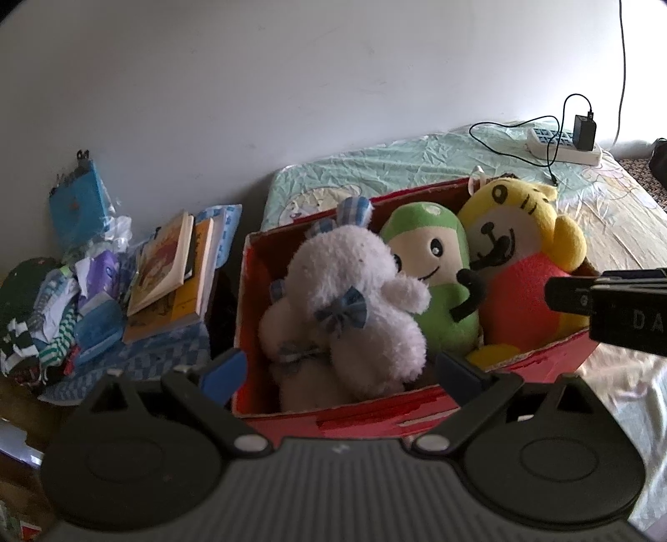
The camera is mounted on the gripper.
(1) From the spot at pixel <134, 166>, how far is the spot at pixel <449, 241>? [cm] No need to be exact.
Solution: 73 cm
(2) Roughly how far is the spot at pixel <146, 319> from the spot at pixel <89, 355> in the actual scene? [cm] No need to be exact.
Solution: 16 cm
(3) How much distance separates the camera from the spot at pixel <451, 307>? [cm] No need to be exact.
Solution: 21 cm
